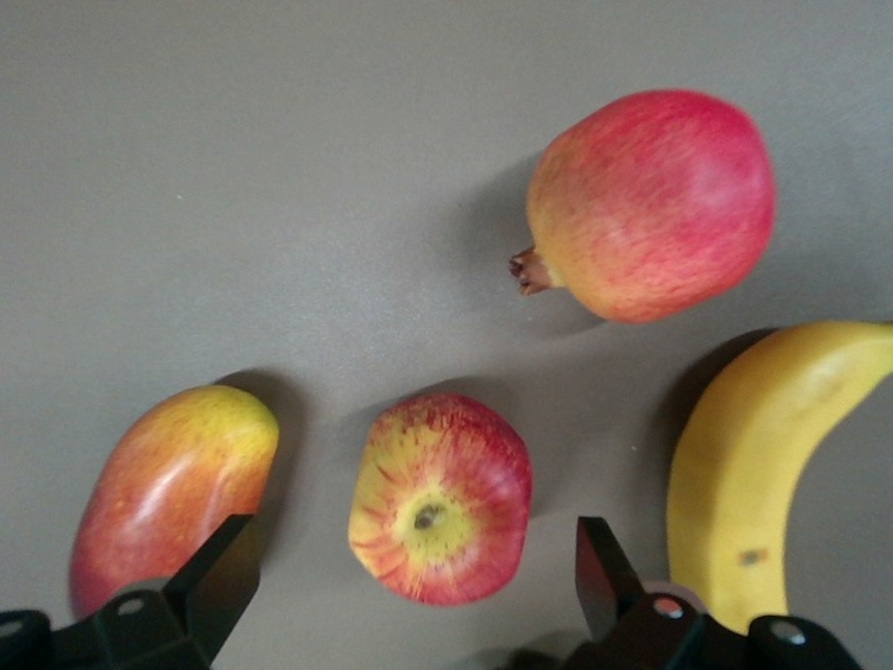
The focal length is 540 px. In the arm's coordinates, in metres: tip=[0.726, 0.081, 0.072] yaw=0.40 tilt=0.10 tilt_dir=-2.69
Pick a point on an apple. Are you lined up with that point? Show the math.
Apple: pixel (440, 515)
Where the gripper would land: (424, 524)
Offset right in the picture ≈ 0.005 m
Offset up in the picture ≈ 0.002 m
Picture right, in the arm's axes = (cos(yaw), sin(yaw)) = (cos(0.40), sin(0.40)) = (0.921, 0.389)
Picture up, in the arm's axes = (-sin(yaw), cos(yaw)) = (-0.389, 0.921)
Move = offset right · picture right + offset up · picture up = 0.005 · (0.921, 0.389) + 0.002 · (-0.389, 0.921) = (0.004, 0.004) m
New position = tip + move = (0.726, 0.081) + (0.004, 0.004) = (0.730, 0.085) m
Length of the move = √(0.004² + 0.004²) = 0.006 m
Lined up (within 0.02 m)? 0.006 < 0.02, so yes
